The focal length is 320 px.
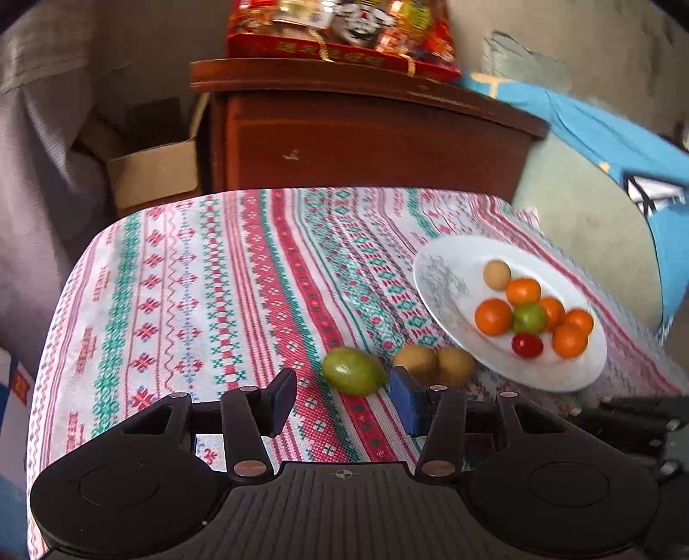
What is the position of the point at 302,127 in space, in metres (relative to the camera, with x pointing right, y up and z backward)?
(-0.041, 0.162, -0.275)

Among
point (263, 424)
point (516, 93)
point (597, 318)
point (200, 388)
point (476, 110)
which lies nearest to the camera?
point (263, 424)

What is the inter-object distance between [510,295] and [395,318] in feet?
0.364

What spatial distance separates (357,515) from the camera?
46 mm

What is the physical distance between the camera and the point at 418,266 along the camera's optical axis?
27.2 centimetres

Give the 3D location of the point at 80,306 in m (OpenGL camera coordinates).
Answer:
(-0.213, -0.008, -0.193)

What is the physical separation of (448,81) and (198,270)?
594 millimetres

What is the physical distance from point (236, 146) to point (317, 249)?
0.416 ft

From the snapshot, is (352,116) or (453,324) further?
(352,116)

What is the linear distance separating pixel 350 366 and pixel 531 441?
12.0 centimetres

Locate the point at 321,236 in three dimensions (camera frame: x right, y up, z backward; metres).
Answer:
(-0.023, 0.058, -0.306)

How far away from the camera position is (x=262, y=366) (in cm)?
19.0

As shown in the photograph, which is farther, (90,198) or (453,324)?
(90,198)

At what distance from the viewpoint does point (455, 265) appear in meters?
0.297

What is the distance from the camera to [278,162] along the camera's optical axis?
11.49 inches

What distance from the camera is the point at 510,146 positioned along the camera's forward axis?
1.276 feet

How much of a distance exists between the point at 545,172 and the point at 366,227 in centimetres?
33.3

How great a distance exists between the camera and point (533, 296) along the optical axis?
0.244m

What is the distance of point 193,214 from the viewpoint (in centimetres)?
27.6

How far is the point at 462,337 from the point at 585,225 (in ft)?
1.111

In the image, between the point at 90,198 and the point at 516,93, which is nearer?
the point at 90,198

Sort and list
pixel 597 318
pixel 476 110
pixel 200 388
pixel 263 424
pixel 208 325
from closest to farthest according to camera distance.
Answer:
pixel 263 424 → pixel 200 388 → pixel 208 325 → pixel 597 318 → pixel 476 110

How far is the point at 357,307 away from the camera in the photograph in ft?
0.788
